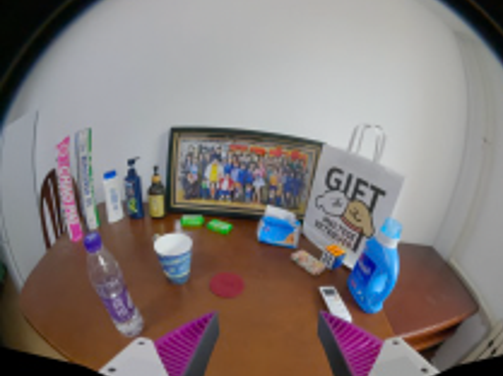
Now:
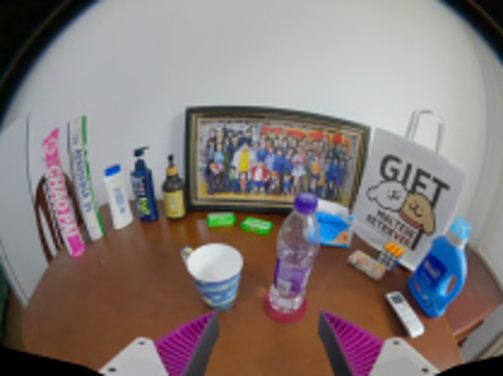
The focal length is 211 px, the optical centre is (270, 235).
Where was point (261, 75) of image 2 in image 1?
[232, 100]
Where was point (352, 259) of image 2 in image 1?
[294, 256]
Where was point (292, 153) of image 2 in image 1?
[253, 167]
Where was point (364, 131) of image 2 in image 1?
[319, 147]
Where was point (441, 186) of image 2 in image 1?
[378, 193]
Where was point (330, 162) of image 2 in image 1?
[287, 175]
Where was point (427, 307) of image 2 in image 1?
[361, 302]
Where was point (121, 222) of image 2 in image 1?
[114, 218]
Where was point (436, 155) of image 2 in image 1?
[374, 164]
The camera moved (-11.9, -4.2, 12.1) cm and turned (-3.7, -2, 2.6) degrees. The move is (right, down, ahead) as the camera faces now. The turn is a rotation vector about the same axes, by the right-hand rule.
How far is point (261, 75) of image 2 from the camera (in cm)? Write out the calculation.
Same point in image 1: (232, 100)
Lens distortion: too large to triangulate
Depth by eye ~ 52.6 cm
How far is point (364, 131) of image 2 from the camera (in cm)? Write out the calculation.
Same point in image 1: (319, 147)
Lens distortion: too large to triangulate
Depth by eye ~ 60.4 cm
